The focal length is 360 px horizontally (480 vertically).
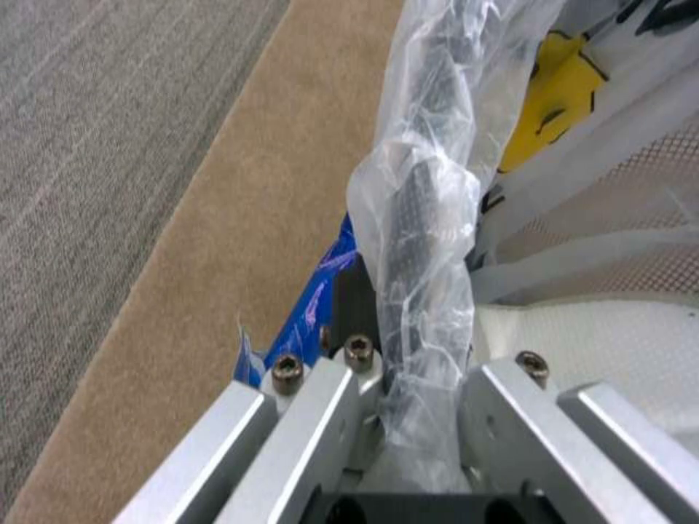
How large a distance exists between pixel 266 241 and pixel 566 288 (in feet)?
1.220

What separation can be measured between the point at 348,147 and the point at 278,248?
18.9cm

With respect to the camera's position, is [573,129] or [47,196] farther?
[47,196]

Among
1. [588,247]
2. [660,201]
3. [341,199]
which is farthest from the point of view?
[341,199]

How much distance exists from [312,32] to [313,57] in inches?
2.13

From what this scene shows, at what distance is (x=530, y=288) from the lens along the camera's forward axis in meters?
0.236

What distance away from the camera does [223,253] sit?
47.2cm

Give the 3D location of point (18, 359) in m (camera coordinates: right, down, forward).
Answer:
(-0.357, 0.078, 0.378)

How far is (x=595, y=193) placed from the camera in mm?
195

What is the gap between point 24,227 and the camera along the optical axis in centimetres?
43.0

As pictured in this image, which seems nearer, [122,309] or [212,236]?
[122,309]

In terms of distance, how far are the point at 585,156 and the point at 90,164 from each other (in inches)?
22.28

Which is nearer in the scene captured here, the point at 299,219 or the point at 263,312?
the point at 263,312

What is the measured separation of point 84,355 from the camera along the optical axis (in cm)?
39.5

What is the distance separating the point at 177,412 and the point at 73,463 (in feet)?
0.322

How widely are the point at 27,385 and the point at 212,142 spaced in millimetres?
320

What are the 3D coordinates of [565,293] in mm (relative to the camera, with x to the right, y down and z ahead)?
(138, 14, 225)

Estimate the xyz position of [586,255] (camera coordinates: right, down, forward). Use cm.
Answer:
(14.2, -0.3, 21.1)

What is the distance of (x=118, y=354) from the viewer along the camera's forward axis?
0.396 metres

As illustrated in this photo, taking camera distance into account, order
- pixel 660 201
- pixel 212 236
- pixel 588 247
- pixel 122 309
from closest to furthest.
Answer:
pixel 660 201 < pixel 588 247 < pixel 122 309 < pixel 212 236

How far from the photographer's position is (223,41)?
62.6cm

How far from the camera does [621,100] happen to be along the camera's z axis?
6.44 inches

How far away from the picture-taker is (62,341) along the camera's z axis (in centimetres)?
39.4
